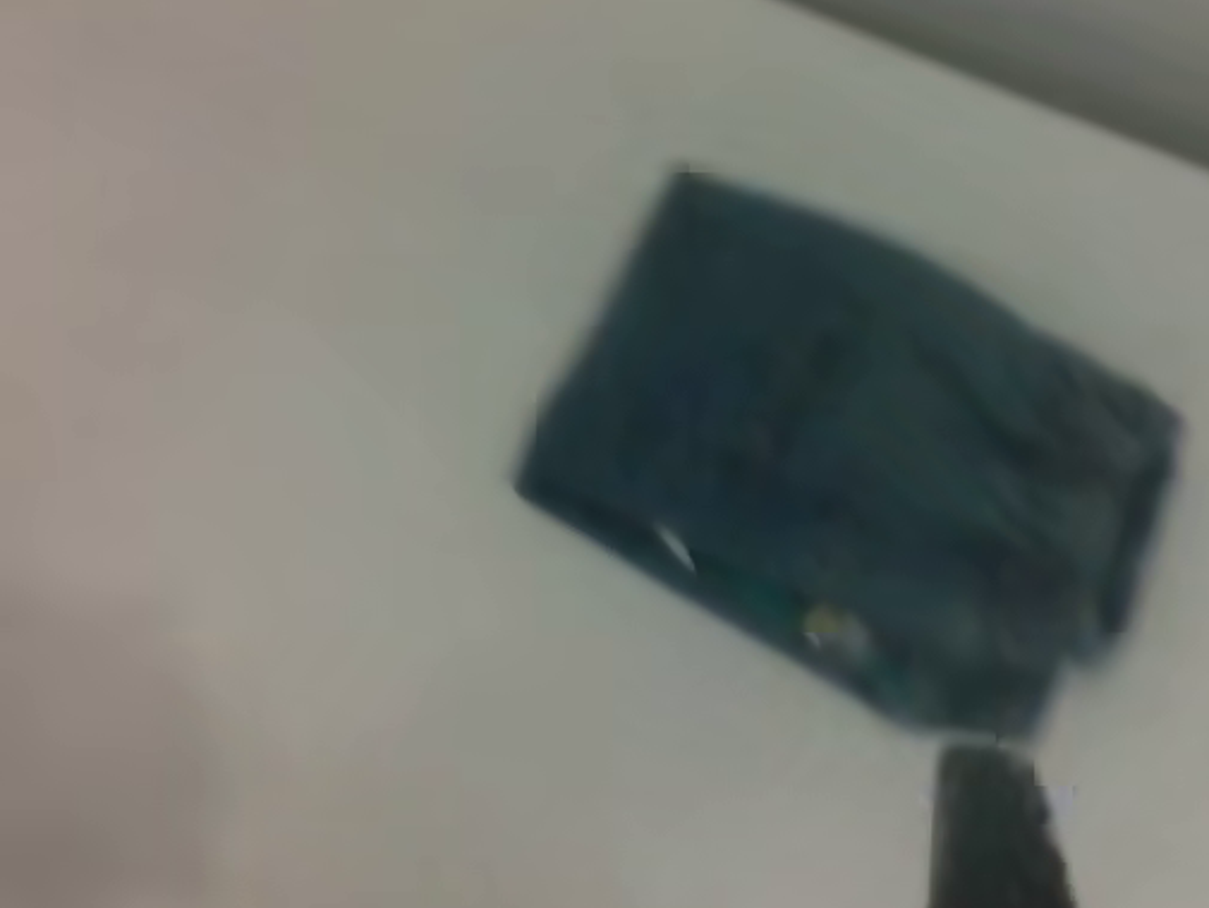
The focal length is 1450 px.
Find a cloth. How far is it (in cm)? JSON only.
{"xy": [800, 422], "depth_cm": 63.7}
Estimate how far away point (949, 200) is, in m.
0.71
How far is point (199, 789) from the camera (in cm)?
60.9
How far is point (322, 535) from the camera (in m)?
0.65
